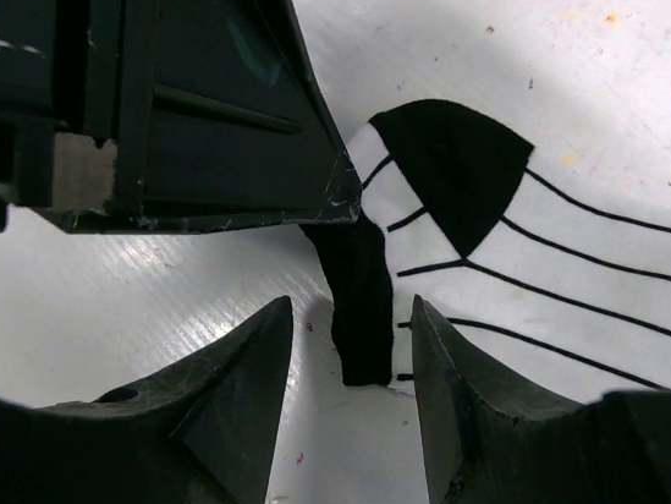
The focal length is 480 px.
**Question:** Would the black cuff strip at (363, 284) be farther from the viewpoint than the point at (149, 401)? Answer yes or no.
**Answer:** Yes

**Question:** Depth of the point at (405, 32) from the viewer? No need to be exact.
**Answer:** Close to 179 millimeters.

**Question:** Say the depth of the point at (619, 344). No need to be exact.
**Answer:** Roughly 149 millimeters from the viewpoint.

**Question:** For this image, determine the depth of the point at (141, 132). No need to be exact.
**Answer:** Depth: 74 millimeters.

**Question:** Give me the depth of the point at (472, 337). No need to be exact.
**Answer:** The depth is 156 millimeters.

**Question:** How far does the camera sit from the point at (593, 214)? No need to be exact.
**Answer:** 157 millimeters from the camera.

